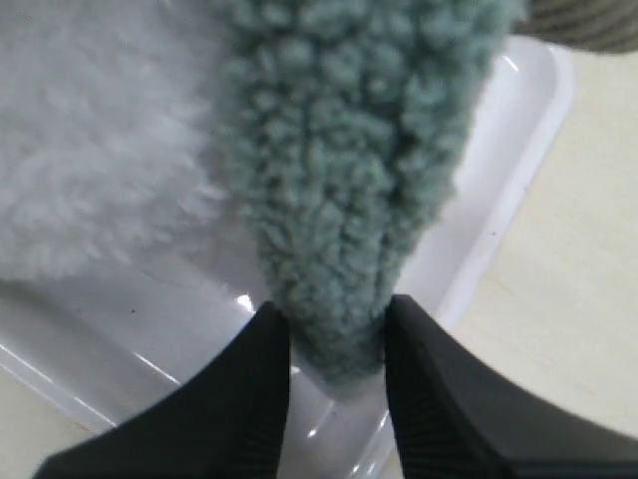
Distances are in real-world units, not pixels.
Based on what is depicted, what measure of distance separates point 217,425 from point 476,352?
0.116m

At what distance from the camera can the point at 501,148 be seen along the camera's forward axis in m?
0.181

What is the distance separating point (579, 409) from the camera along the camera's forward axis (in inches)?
6.26

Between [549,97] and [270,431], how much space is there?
0.540 feet

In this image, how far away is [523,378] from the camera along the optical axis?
16.0cm

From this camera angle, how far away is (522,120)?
0.186 m

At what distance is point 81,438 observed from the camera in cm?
13.7

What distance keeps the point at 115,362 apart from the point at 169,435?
3.62 inches

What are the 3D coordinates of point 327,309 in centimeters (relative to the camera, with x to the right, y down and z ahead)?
(0.2, 1.8, 10.0)

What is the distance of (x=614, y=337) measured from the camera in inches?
6.62

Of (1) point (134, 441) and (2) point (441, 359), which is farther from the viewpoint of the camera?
(2) point (441, 359)

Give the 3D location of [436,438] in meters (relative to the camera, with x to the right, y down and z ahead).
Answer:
(0.018, 0.032, 0.073)

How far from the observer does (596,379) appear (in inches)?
6.41

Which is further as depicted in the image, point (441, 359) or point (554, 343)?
point (554, 343)

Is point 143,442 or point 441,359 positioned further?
point 441,359

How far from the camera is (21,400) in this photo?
13.8 centimetres

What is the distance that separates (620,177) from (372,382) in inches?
4.94

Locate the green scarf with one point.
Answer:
[339, 180]
